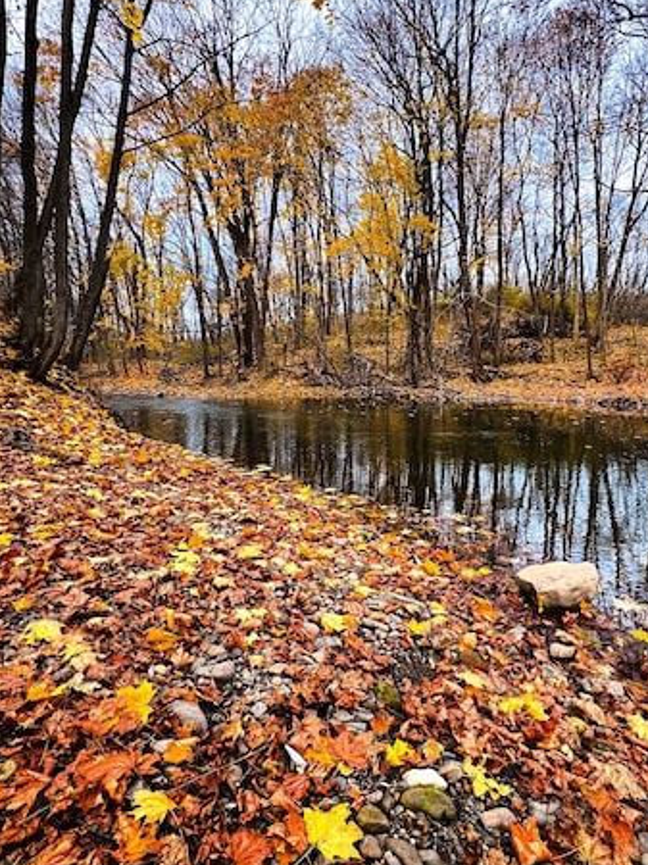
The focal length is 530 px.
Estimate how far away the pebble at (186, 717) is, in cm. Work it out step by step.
Edges: (177, 699), (204, 733)
True size ≈ 16.9 cm
Size in pixels = √((204 − 177)² + (733 − 699)²) = 43 px
Depth = focal length × true size ÷ size in pixels = 530 × 16.9 ÷ 43 = 208.3 cm
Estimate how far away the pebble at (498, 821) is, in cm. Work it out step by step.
Edges: (480, 820), (516, 817)
True size ≈ 12.5 cm
Size in pixels = √((516 − 480)² + (820 − 817)²) = 36 px
Depth = focal length × true size ÷ size in pixels = 530 × 12.5 ÷ 36 = 184.0 cm
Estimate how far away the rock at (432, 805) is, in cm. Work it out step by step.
Edges: (401, 791), (457, 815)
True size ≈ 20.9 cm
Size in pixels = √((457 − 401)² + (815 − 791)²) = 61 px
Depth = focal length × true size ÷ size in pixels = 530 × 20.9 ÷ 61 = 181.6 cm
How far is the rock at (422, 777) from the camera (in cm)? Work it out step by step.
Edges: (402, 777), (446, 780)
True size ≈ 15.9 cm
Size in pixels = √((446 − 402)² + (780 − 777)²) = 44 px
Depth = focal length × true size ÷ size in pixels = 530 × 15.9 ÷ 44 = 191.5 cm
